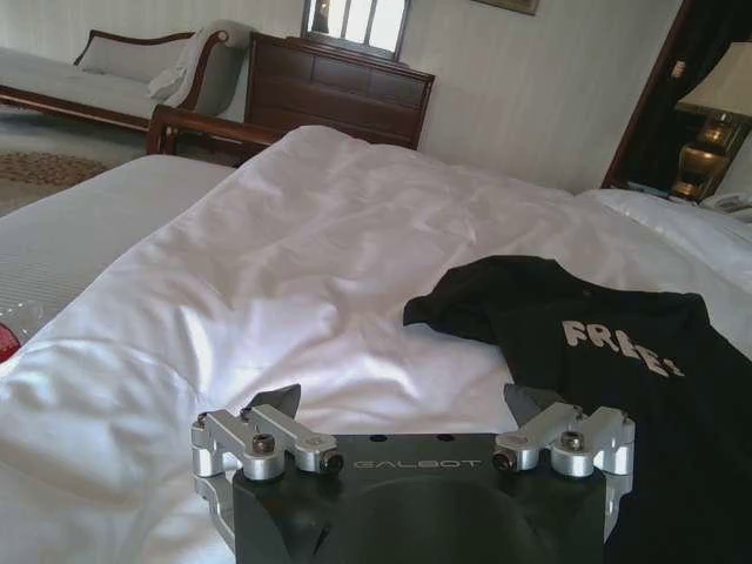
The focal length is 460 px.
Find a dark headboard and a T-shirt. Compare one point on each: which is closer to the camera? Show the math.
Dark headboard: at (303, 82), depth ≈ 291.0 cm
T-shirt: at (643, 353), depth ≈ 60.3 cm
Comparison: 60.3 < 291.0
Answer: T-shirt
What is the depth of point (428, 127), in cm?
347.9
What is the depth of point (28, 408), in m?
0.292
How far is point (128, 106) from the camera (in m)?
2.707
